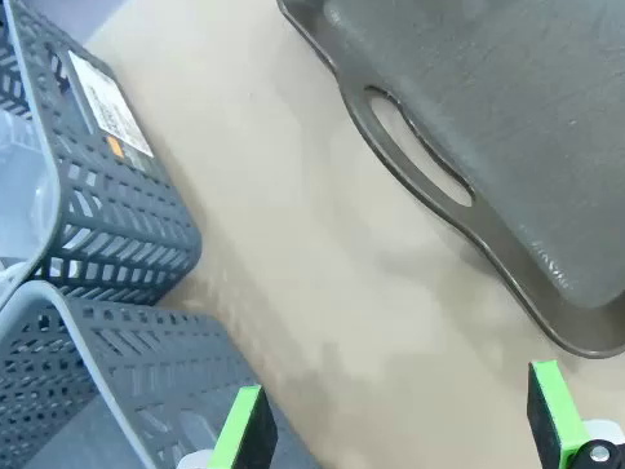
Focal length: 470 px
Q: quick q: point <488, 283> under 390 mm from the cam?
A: yes
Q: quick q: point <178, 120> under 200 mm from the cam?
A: no
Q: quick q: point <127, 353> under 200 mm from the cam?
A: yes
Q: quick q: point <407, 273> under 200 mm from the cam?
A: no
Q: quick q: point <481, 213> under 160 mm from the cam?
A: no
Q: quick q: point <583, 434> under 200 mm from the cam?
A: yes
